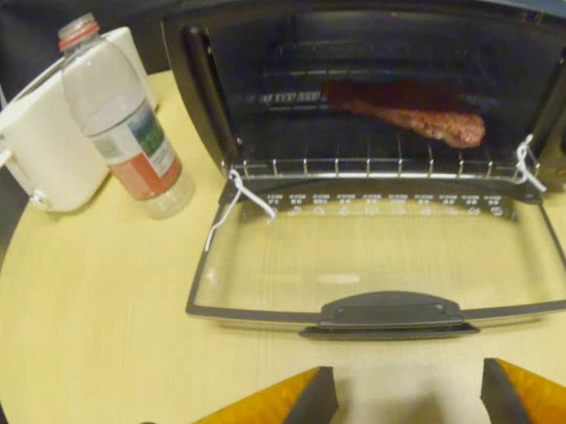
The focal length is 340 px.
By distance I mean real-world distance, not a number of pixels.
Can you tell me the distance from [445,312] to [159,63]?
2.115ft

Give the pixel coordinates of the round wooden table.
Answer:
[89, 330]

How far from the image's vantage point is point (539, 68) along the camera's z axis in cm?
15.5

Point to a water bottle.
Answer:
(120, 123)

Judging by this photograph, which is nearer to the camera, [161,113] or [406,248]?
[406,248]

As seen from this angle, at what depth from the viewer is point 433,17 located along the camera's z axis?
14.0 cm

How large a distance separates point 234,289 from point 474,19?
25.9 cm

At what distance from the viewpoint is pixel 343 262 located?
0.788ft

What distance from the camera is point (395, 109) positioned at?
0.223 meters

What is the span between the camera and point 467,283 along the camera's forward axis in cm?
20.2

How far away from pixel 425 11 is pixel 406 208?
6.84 inches

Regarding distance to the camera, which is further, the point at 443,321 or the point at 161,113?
the point at 161,113

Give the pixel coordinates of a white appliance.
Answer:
[48,144]

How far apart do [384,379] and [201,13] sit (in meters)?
0.278

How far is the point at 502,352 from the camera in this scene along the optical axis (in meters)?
0.163

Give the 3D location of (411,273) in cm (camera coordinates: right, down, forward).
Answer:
(9.0, 5.1, 21.9)

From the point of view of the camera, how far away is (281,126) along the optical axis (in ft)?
1.042

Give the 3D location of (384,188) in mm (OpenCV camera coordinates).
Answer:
(80, -22, 256)

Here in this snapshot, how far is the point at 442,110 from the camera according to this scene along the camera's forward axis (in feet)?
0.697

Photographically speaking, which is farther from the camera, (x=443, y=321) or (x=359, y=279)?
(x=359, y=279)
